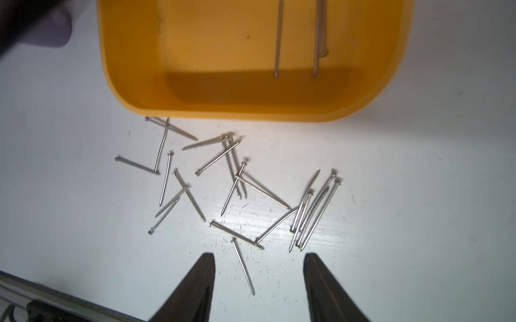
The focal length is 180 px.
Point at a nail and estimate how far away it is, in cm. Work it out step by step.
Pixel: (233, 240)
Endpoints: (232, 238), (253, 295)
Apparent size = √((253 - 232)² + (295 - 238)²) = 61 px
Real size ≈ 7.4 cm
Depth = focal length × real size / apparent size = 180 × 7.4 / 61 = 21.8 cm
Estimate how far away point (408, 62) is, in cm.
16.2
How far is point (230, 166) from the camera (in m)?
0.22
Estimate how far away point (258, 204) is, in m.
0.21
